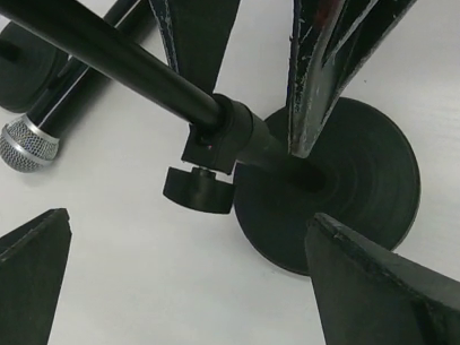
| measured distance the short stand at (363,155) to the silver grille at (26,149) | 10.4 in |
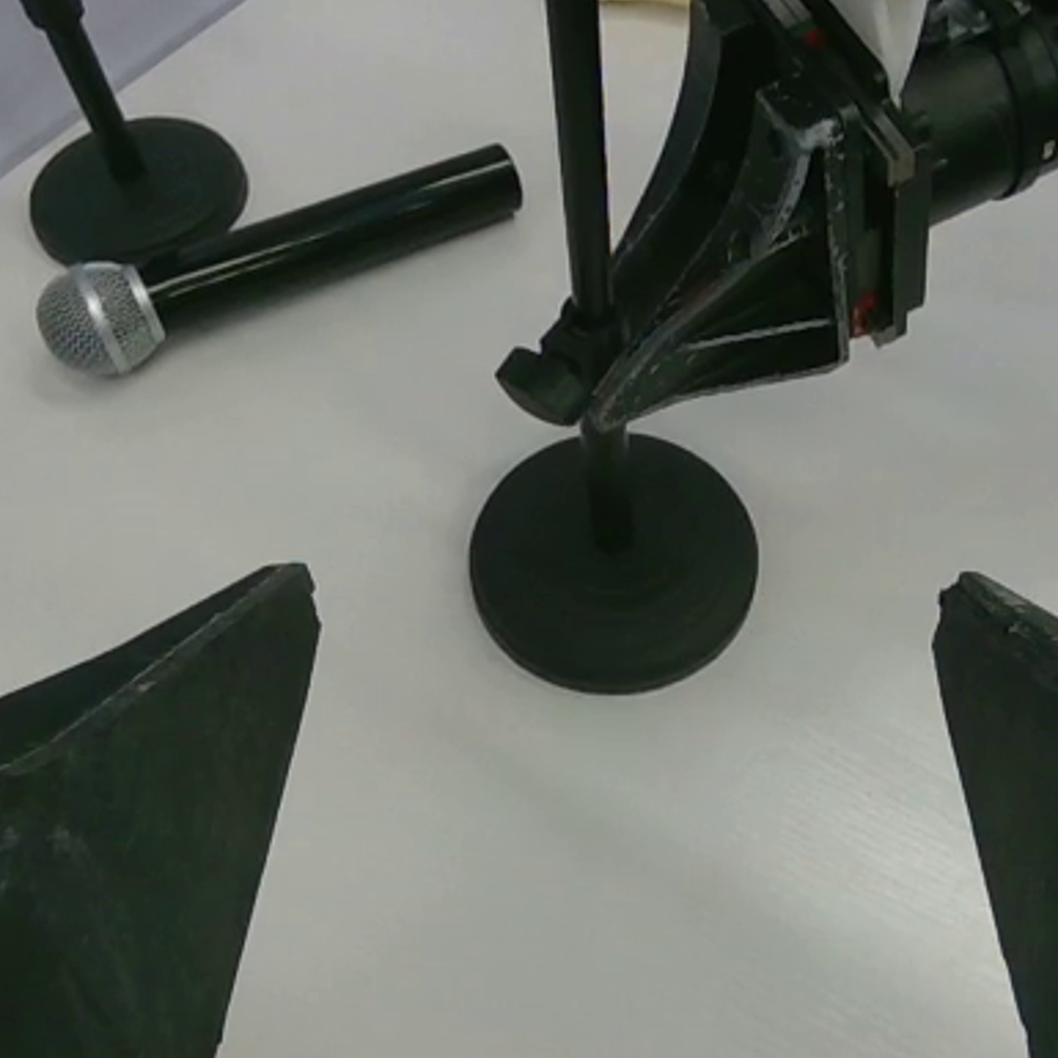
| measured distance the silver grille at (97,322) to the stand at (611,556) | 9.6 in |
